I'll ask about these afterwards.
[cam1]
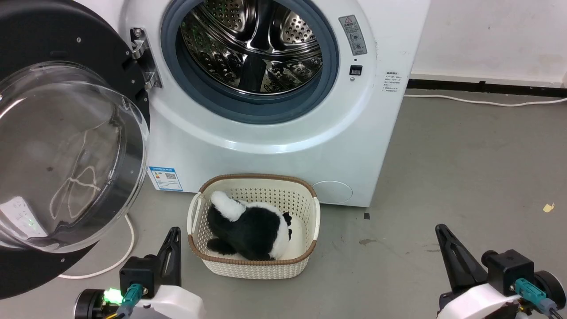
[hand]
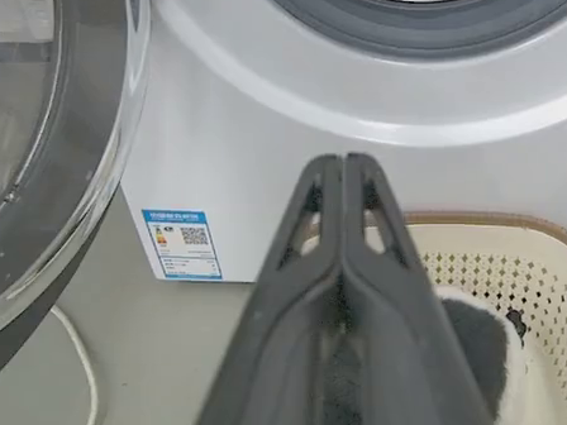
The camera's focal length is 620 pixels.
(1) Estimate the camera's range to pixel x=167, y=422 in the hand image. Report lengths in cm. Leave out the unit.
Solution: 64.7
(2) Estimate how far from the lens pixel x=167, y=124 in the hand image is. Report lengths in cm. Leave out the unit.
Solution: 57.5
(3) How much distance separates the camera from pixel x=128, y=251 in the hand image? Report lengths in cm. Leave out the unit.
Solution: 82.4
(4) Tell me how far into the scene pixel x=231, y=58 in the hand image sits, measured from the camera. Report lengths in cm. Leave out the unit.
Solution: 53.0
